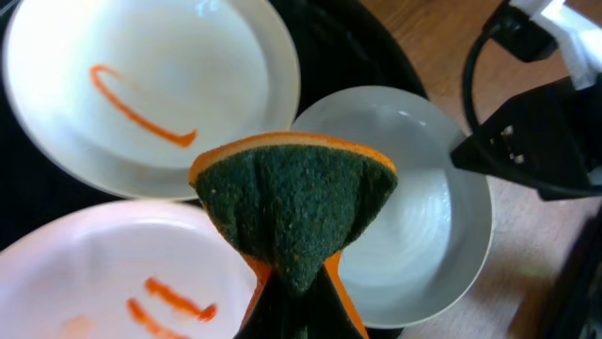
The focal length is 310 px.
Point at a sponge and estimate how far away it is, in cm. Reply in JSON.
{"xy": [293, 188], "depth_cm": 7.8}
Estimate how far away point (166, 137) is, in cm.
22.3
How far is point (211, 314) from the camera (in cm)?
20.5
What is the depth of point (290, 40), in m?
0.247
